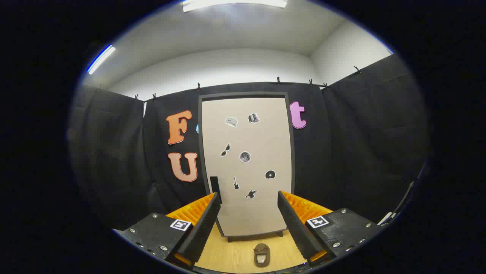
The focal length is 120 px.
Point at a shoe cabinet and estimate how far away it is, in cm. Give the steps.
Pixel: (247, 163)
Opposite edges: (205, 167), (292, 160)
Size in the image = √((292 − 205)² + (167 − 160)²) = 87 px
Real size ≈ 34.5 cm
Distance = focal length × real size ÷ size in the image = 120 × 34.5 ÷ 87 = 47.6 cm
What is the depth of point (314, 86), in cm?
110.4
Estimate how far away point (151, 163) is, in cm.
94.4
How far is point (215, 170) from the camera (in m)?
0.453
